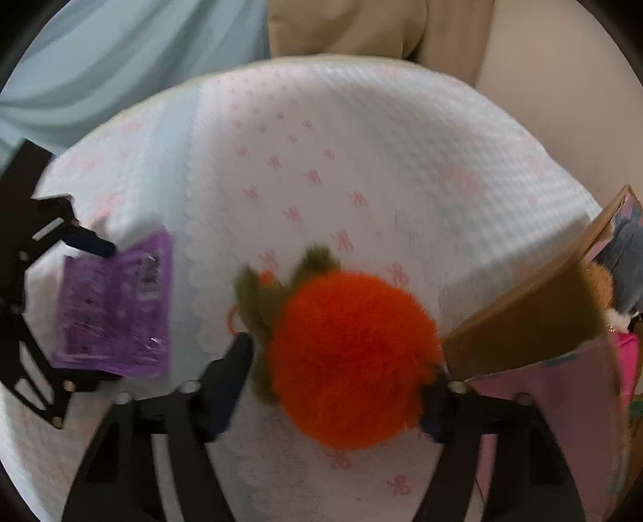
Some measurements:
Depth reading at the packet at (116, 305) in cm? Answer: 12.0
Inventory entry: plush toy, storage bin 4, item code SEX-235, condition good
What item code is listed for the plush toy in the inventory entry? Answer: The item code listed for the plush toy is SEX-235.
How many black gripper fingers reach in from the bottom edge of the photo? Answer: Two
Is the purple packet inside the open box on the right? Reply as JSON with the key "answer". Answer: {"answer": "no"}
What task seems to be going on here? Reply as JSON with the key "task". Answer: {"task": "gripping a fluffy orange object with green parts on a patterned cloth surface"}
